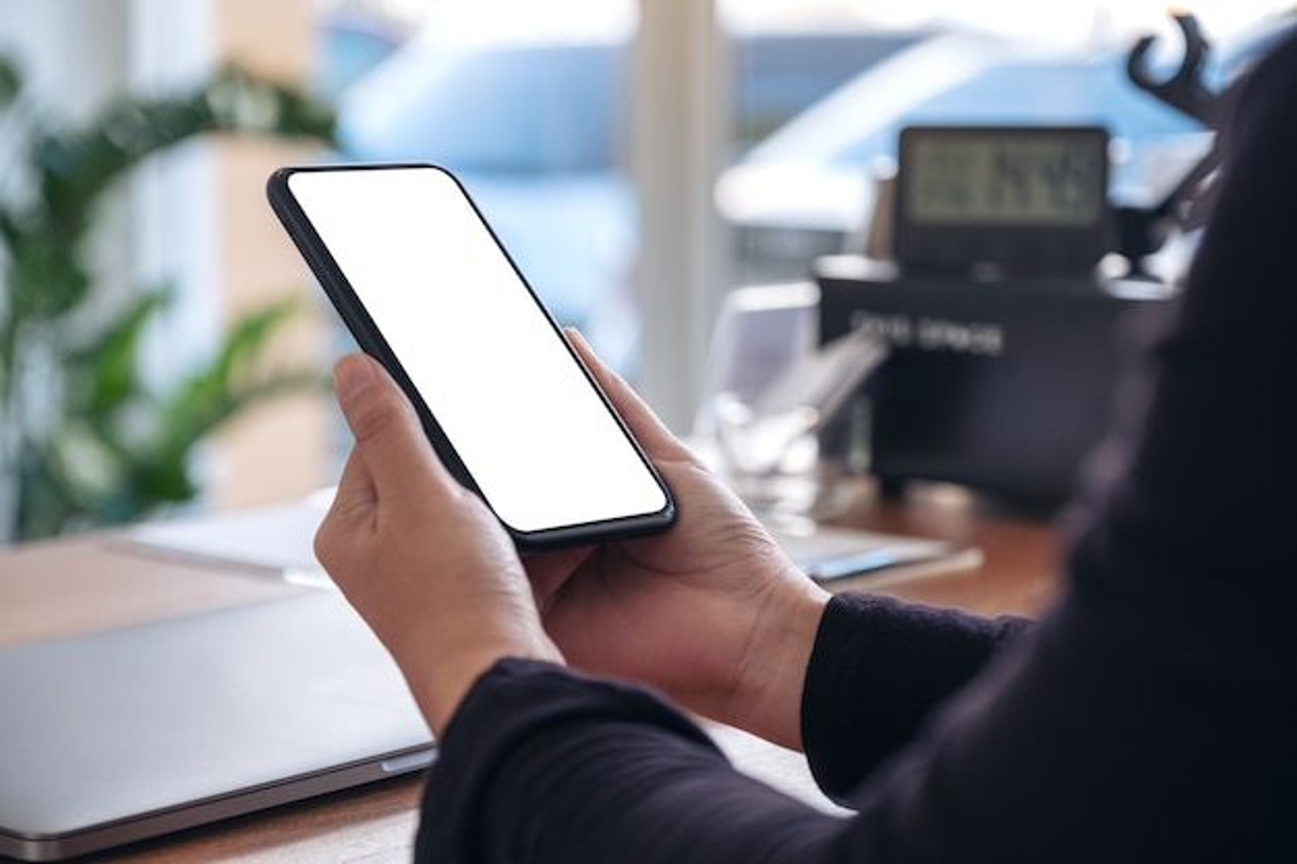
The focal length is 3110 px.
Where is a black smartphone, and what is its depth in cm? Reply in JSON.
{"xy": [471, 351], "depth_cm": 93.3}
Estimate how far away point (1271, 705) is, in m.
0.671
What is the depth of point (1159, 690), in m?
0.676
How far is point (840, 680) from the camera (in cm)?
91.0
